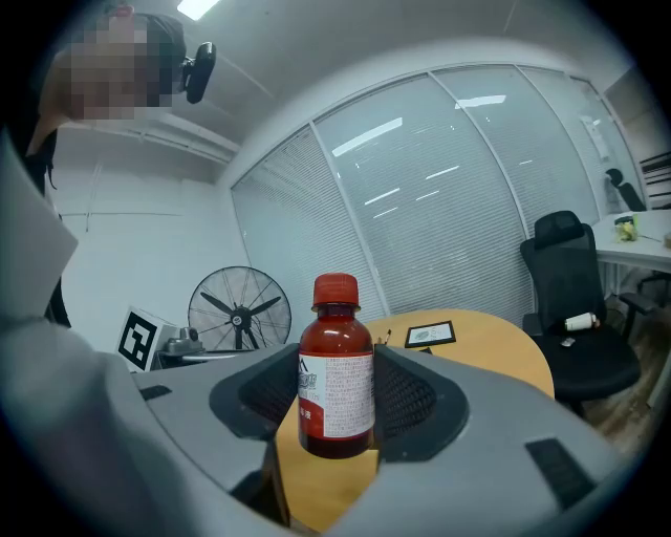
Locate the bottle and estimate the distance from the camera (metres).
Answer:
(336, 366), 0.086 metres

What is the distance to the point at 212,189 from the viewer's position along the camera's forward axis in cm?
145.6

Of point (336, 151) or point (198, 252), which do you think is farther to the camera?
point (198, 252)

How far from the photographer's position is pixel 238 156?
134.5 centimetres

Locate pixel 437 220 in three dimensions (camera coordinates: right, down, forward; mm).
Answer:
(631, -290, 868)

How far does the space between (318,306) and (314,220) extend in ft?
3.694

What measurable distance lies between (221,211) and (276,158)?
855mm

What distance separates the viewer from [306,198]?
1156 millimetres

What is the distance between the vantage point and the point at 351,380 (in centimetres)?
8.6

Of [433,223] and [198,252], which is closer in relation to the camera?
[433,223]

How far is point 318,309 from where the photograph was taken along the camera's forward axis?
10.9 cm

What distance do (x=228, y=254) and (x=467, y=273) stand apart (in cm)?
196.9

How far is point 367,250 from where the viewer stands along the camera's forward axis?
1.047 m

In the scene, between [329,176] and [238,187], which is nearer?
[329,176]

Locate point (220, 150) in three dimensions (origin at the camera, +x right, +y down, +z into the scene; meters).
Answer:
(-1.238, -1.251, 1.236)

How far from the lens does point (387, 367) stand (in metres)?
0.084

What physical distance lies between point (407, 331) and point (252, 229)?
1494mm

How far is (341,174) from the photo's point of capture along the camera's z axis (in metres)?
1.045
